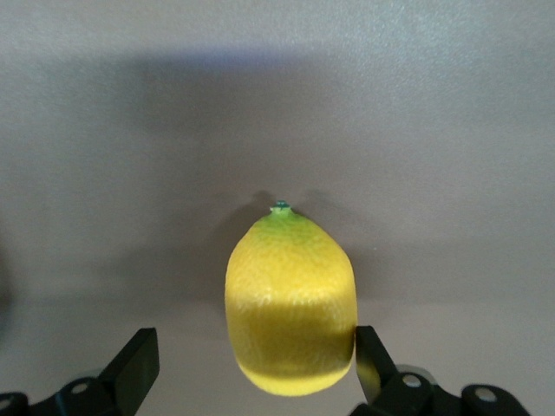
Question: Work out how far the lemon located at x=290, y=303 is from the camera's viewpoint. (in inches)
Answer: about 5.0 inches

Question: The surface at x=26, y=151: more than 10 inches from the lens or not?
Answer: no

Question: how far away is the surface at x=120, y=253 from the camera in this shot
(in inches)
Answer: about 6.9 inches

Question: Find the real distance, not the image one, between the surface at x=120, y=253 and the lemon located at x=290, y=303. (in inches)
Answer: about 4.0 inches

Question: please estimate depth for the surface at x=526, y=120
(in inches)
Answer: about 5.6 inches

